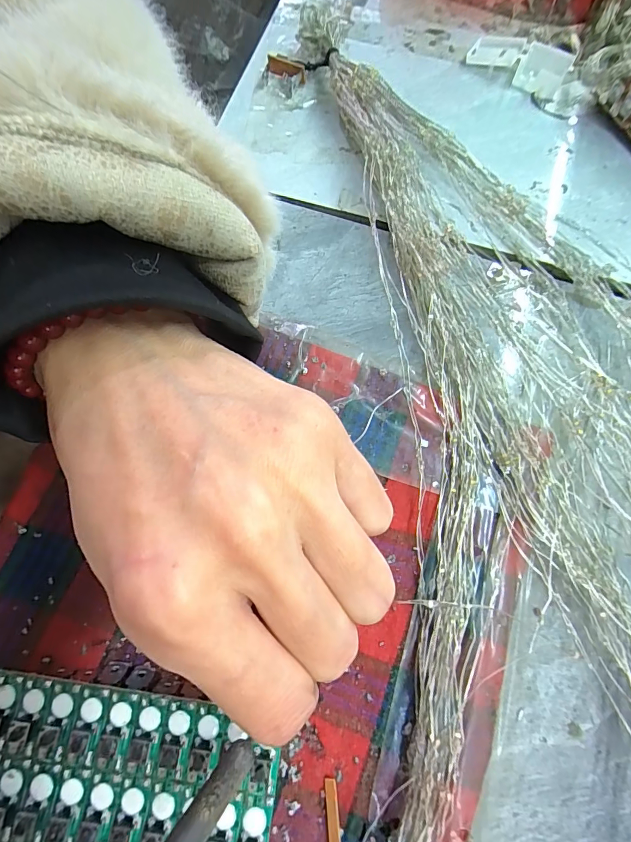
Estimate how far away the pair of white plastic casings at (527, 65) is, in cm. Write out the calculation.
Endpoints: (475, 42), (564, 79)
True size ~ 5.4 cm
Size in pixels = sqrt((564 - 475)**2 + (79 - 42)**2) = 96 px
Focal length ~ 380 px
Depth = focal length * true size / size in pixels = 380 * 5.4 / 96 = 21.4 cm
